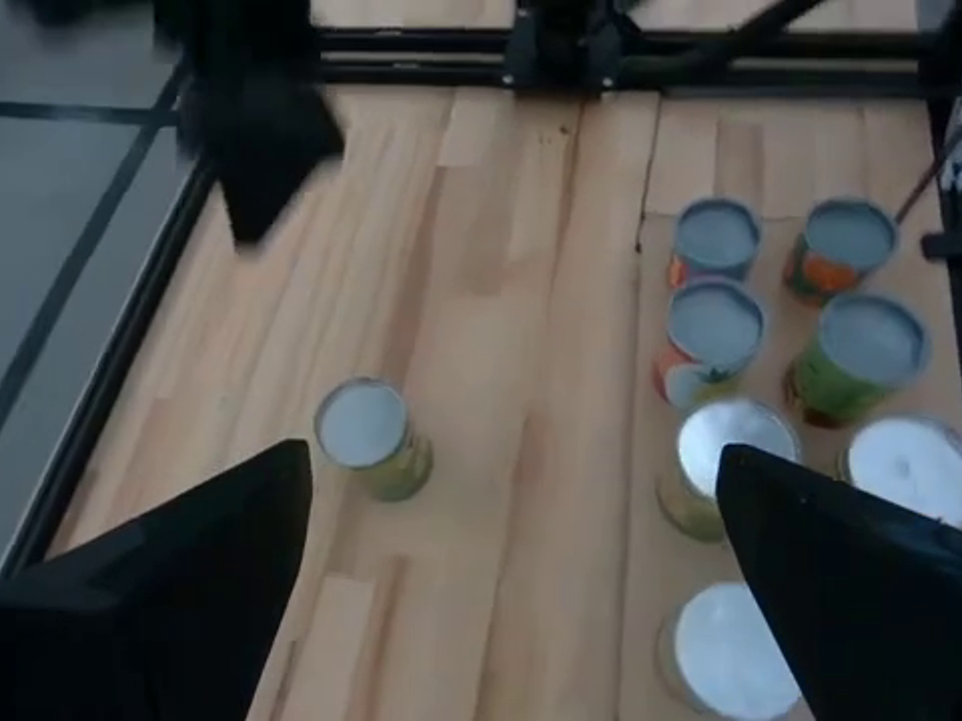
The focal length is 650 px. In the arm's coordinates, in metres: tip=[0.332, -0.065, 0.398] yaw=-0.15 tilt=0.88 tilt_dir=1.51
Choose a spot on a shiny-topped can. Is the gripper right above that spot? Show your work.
Shiny-topped can: pixel (908, 461)
Where the gripper would land: (552, 680)
Gap right in the image ≈ 0.205 m
Gap up in the image ≈ 0.095 m
Image right, in the arm's axes = (cos(yaw), sin(yaw)) = (cos(-0.15), sin(-0.15)) = (0.989, -0.149)
Image up, in the arm's axes = (-sin(yaw), cos(yaw)) = (0.149, 0.989)
Move = gap right × image right + gap up × image up = 0.205 × (0.989, -0.149) + 0.095 × (0.149, 0.989) = (0.217, 0.063) m
New position = tip + move = (0.332, -0.065) + (0.217, 0.063) = (0.549, -0.002) m
Length of the move = √(0.217² + 0.063²) = 0.226 m
Lined up (within 0.02 m)? 0.226 ≥ 0.02, so no
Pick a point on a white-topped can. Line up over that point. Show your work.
White-topped can: pixel (720, 661)
Where the gripper would land: (552, 680)
Gap right in the image ≈ 0.087 m
Gap up in the image ≈ -0.004 m
Image right, in the arm's axes = (cos(yaw), sin(yaw)) = (cos(-0.15), sin(-0.15)) = (0.989, -0.149)
Image up, in the arm's axes = (-sin(yaw), cos(yaw)) = (0.149, 0.989)
Move = gap right × image right + gap up × image up = 0.087 × (0.989, -0.149) + (-0.004) × (0.149, 0.989) = (0.085, -0.017) m
New position = tip + move = (0.332, -0.065) + (0.085, -0.017) = (0.417, -0.082) m
Length of the move = √(0.085² + (-0.017)²) = 0.087 m
Lined up before the move (within 0.02 m)? 0.087 ≥ 0.02, so no
